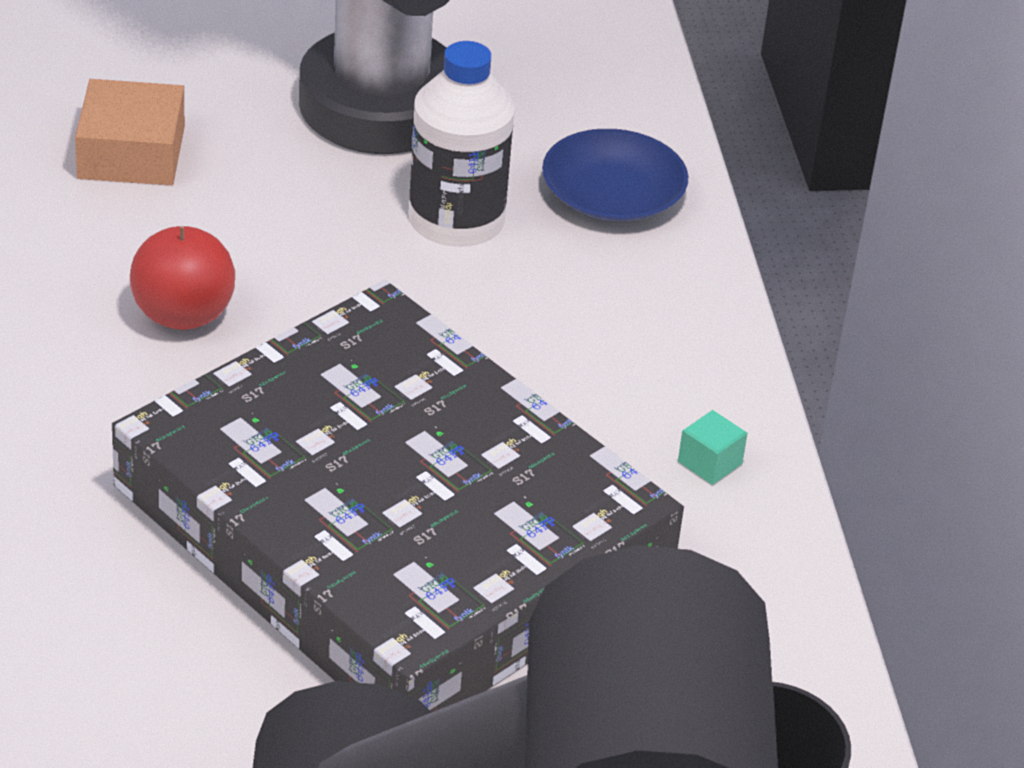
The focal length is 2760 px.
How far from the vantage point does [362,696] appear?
138.7cm

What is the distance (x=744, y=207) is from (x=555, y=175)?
119.2 cm

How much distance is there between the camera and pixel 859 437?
2578 mm

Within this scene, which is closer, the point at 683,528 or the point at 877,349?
the point at 683,528

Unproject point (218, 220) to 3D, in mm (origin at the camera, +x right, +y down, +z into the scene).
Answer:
(-195, -108, 1831)

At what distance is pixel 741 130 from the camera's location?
315.2cm

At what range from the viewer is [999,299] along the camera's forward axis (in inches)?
85.15

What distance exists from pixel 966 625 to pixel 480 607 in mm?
867

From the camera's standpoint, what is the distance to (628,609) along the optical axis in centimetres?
110.1

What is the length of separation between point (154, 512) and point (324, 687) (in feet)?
0.84

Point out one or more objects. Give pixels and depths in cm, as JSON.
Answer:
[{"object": "bottle", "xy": [461, 151], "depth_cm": 177.5}, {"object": "bowl", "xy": [615, 174], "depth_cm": 189.2}]

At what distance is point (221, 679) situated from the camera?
1.53m

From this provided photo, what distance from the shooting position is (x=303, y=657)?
1544 mm

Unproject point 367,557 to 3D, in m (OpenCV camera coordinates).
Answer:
(-0.080, 0.096, 1.533)

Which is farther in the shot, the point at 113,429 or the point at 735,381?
the point at 735,381

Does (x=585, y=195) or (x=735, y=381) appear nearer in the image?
(x=735, y=381)

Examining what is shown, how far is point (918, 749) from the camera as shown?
95.66 inches

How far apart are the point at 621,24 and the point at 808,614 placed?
0.60 meters
